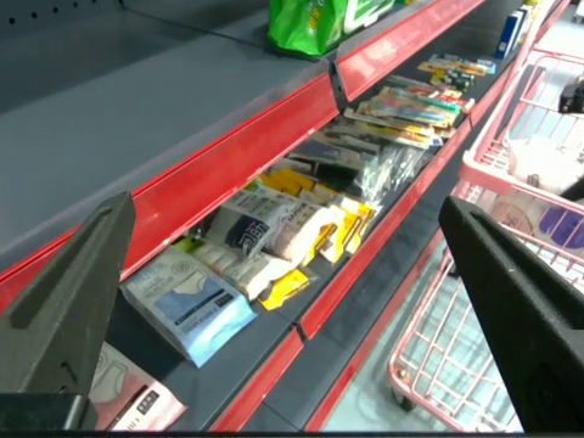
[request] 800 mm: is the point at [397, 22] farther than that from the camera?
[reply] no
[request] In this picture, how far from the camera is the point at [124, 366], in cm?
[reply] That's 54.0 cm.
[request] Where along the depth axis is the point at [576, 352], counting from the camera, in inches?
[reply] The camera is 3.1 in from the point at [576, 352].
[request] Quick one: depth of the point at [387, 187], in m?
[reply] Roughly 0.885 m from the viewpoint.
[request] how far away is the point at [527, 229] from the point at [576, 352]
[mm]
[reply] 607 mm
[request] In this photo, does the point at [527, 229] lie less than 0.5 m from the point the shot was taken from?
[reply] no
